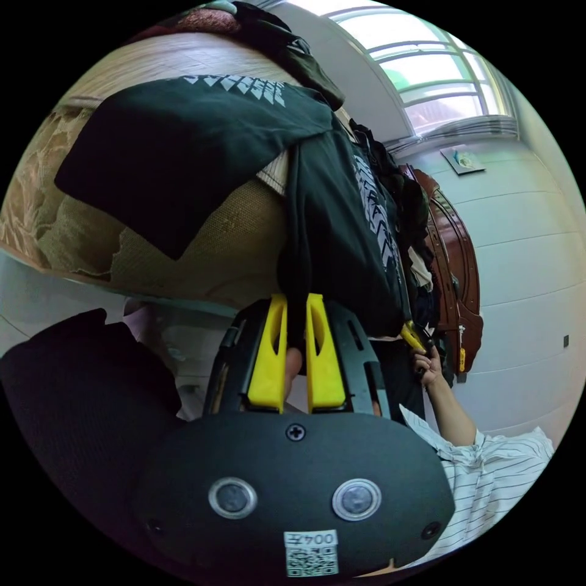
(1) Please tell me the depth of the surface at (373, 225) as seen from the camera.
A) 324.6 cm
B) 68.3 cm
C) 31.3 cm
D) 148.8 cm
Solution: C) 31.3 cm
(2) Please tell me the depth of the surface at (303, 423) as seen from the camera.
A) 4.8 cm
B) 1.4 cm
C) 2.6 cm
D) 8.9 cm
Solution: A) 4.8 cm
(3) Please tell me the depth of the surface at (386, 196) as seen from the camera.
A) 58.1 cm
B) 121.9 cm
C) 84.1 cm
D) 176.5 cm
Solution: A) 58.1 cm
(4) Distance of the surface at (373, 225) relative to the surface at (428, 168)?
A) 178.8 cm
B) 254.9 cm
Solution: B) 254.9 cm
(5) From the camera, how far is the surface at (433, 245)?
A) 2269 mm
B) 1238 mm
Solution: B) 1238 mm
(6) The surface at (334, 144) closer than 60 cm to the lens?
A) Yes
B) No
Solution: A) Yes
